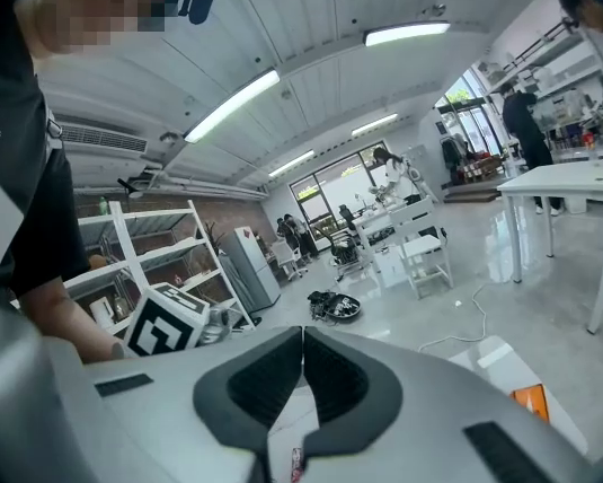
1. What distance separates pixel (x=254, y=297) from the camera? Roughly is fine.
~2.8m
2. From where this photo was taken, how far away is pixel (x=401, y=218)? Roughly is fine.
~1.2m
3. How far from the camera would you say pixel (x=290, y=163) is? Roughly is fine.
~3.7m
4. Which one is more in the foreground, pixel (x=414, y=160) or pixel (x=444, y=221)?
pixel (x=444, y=221)
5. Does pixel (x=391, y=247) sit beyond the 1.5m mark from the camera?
yep
